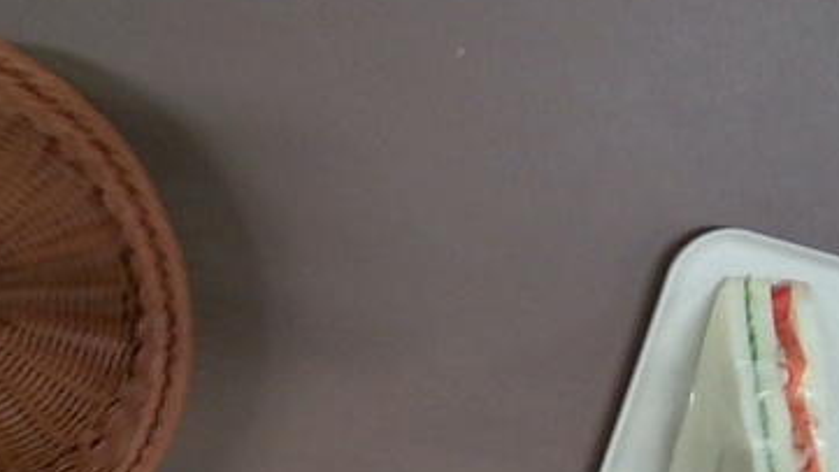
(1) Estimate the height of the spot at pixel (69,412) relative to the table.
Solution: 0.6 inches.
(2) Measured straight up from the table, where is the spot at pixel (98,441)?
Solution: 0.7 inches.
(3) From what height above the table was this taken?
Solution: 19.4 inches.
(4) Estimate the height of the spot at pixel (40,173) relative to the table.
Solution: 0.7 inches.
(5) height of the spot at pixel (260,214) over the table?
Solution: 0.0 inches.
